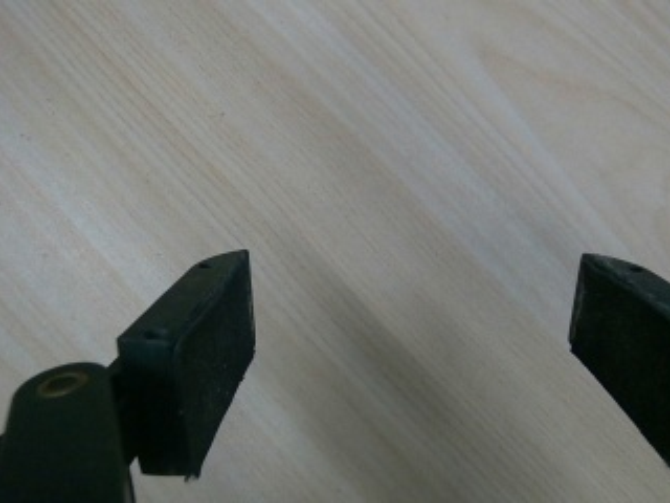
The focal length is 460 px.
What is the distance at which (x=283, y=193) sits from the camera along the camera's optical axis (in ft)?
0.469

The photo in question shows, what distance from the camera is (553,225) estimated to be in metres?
0.141

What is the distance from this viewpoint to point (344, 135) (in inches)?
5.73

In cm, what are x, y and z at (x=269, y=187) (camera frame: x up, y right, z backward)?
(2.0, -2.0, -14.3)

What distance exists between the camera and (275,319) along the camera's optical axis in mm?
137

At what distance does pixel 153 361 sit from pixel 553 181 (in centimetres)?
13.0

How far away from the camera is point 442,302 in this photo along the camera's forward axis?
138 mm

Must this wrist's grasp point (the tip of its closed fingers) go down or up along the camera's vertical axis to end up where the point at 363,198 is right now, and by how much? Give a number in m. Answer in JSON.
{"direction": "up", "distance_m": 0.023}

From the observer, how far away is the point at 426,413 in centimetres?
13.3

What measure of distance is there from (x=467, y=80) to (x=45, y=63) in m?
0.135

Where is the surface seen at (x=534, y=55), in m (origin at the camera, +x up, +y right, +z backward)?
(0.067, 0.068, -0.150)

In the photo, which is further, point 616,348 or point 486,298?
point 486,298

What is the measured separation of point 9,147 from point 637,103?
0.203 meters

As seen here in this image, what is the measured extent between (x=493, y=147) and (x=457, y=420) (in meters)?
0.086

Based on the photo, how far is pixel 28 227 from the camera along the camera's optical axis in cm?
14.1

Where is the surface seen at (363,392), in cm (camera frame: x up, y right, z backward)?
(-4.2, 0.9, -13.4)

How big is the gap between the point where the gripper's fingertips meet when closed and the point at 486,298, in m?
0.040

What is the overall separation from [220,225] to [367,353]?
0.193 ft

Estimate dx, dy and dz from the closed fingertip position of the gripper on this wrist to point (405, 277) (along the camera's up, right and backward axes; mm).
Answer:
(-2, 4, -28)

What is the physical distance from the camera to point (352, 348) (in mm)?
136

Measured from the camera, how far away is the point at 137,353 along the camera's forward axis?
0.066 meters

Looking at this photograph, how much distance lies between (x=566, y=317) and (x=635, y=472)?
51 millimetres

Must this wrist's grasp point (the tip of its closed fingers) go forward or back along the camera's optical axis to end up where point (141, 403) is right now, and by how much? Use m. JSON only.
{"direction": "back", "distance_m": 0.043}
